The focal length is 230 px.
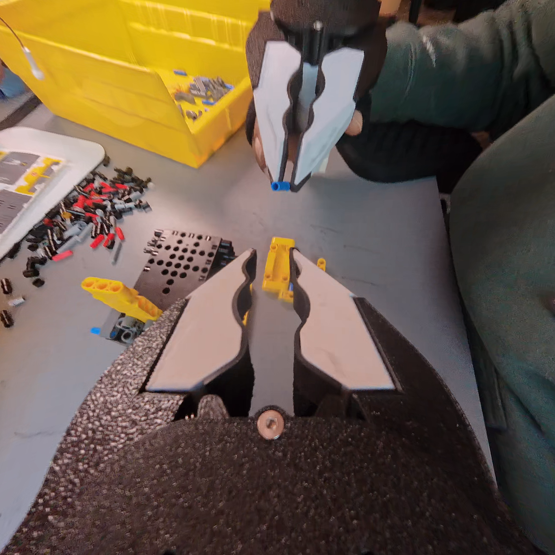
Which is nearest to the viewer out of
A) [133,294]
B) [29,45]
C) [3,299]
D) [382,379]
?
[382,379]

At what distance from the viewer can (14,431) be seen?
163 millimetres

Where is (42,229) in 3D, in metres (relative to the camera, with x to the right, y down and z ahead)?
(-0.244, -0.049, 0.242)

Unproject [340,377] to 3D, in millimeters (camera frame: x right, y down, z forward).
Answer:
(18, 29, 67)

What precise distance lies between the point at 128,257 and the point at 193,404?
8.60 inches

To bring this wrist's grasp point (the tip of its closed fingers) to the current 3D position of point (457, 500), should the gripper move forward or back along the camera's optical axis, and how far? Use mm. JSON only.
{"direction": "back", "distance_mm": 111}

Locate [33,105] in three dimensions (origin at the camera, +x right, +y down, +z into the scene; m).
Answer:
(-0.378, -0.267, 0.360)

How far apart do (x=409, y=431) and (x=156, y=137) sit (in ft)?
1.13

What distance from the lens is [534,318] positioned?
145mm

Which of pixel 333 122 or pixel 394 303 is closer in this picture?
pixel 333 122

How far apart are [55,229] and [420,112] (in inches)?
16.82

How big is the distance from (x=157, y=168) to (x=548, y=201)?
0.37 metres

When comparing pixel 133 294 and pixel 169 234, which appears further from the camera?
pixel 169 234

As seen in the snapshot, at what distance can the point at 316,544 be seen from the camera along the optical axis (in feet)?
0.12

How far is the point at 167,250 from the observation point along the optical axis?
21.1 centimetres

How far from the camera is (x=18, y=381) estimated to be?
0.18 meters

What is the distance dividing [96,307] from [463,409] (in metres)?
0.31

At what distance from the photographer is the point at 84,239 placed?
24.2cm

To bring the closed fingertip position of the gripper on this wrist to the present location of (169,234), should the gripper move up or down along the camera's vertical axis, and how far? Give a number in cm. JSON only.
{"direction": "up", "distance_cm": 2.5}

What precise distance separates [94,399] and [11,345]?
21.5 cm

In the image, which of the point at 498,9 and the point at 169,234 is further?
the point at 498,9

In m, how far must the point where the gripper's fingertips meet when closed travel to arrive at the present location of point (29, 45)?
0.35

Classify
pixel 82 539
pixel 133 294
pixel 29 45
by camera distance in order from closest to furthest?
pixel 82 539 → pixel 133 294 → pixel 29 45

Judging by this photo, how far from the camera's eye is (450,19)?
1.54 meters

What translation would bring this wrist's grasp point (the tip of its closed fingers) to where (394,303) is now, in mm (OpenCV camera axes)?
(105, 38, 56)

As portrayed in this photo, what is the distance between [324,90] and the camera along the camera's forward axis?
0.466 ft

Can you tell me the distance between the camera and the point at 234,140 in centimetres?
32.0
